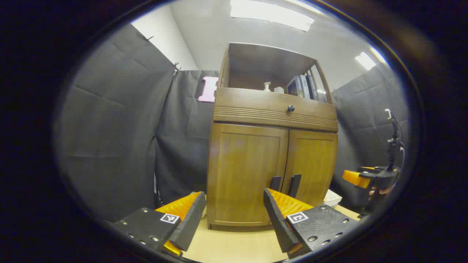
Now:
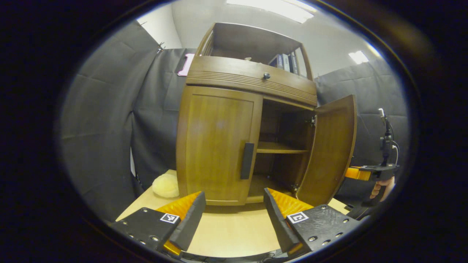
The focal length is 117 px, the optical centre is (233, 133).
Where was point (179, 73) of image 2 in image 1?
[199, 98]
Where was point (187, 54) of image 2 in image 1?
[205, 78]
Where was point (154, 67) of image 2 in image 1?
[173, 90]
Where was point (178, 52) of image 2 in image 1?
[195, 74]
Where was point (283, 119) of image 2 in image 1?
hidden
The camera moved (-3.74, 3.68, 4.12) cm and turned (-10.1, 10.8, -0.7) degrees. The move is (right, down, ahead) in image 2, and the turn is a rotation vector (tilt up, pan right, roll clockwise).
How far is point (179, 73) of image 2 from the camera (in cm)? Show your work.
Same point in image 1: (199, 98)
Lens distortion: too large to triangulate
Depth ≈ 88.9 cm
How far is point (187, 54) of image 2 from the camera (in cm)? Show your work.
Same point in image 1: (205, 78)
Lens distortion: too large to triangulate
Depth ≈ 89.2 cm
